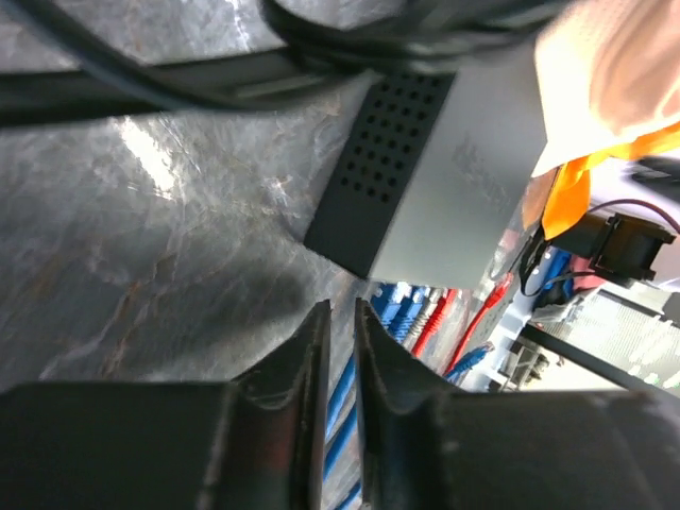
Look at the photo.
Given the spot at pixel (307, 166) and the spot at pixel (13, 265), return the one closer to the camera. The spot at pixel (13, 265), by the look of it.
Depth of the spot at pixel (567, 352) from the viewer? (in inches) 169.5 inches from the camera.
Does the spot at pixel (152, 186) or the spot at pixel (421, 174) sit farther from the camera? The spot at pixel (421, 174) is more distant.
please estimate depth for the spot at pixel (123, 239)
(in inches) Looks like 3.2 inches.
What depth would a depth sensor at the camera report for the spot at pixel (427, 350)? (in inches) Estimated at 13.1 inches.
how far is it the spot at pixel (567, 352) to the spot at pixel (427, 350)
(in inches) 183.2 inches or so.
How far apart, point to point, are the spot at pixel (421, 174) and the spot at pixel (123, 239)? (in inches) About 3.1 inches.
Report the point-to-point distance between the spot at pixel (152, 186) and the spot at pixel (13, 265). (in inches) Roughly 1.1 inches.
